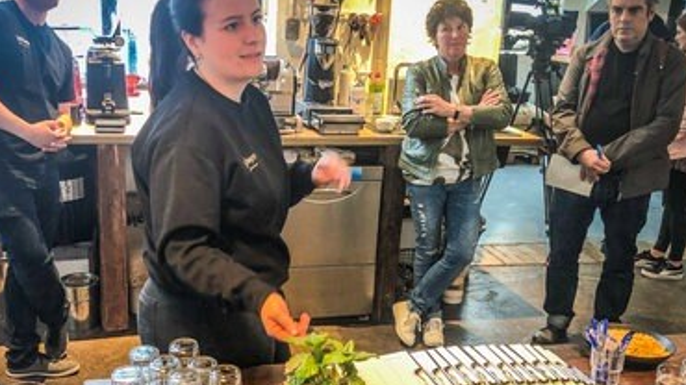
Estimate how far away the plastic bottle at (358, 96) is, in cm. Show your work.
Edges: (360, 71), (361, 115)
True span ≈ 22.4 cm
Span in pixels = √((361 - 360)² + (115 - 71)²) = 44 px
Focal length ≈ 690 px
Depth = focal length · true span / span in pixels = 690 · 22.4 / 44 = 351.3 cm
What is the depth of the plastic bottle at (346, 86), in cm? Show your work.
Edges: (348, 67), (341, 105)
True span ≈ 20.5 cm
Span in pixels = √((348 - 341)² + (105 - 67)²) = 39 px
Depth = focal length · true span / span in pixels = 690 · 20.5 / 39 = 362.7 cm
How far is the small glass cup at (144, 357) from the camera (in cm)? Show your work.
Edges: (128, 355), (159, 355)
True span ≈ 5.8 cm
Span in pixels = 159 - 128 = 31 px
Depth = focal length · true span / span in pixels = 690 · 5.8 / 31 = 129.1 cm
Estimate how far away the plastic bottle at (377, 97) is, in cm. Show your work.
Edges: (376, 71), (376, 115)
True span ≈ 23.9 cm
Span in pixels = 115 - 71 = 44 px
Depth = focal length · true span / span in pixels = 690 · 23.9 / 44 = 374.8 cm
